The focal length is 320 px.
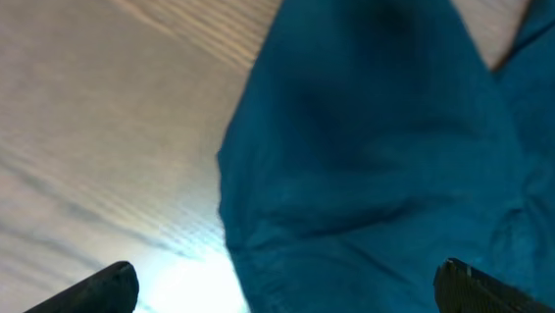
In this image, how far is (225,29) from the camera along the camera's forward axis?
0.327 meters

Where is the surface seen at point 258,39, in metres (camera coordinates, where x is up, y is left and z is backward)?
(0.118, 0.019, -0.327)

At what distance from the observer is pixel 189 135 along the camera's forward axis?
317mm

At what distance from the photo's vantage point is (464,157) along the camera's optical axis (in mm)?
321

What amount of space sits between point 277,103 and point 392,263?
0.644 feet

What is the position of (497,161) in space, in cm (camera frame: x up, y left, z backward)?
(-0.5, -22.9, -32.1)

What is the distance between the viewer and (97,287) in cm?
7.7

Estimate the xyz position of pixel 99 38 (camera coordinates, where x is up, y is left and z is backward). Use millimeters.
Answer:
(117, 177, -323)

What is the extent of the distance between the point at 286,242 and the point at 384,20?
25.0 centimetres

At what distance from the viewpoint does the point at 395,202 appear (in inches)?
12.42

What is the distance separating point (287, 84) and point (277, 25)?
0.063 m

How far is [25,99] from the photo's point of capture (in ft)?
1.039

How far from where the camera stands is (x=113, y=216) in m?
0.309

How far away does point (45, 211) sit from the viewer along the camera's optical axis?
1.010 feet

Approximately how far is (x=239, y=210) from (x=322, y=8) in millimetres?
222

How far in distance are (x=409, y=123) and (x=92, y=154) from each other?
0.317 metres

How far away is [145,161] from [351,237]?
0.216 metres

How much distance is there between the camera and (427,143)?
1.054ft
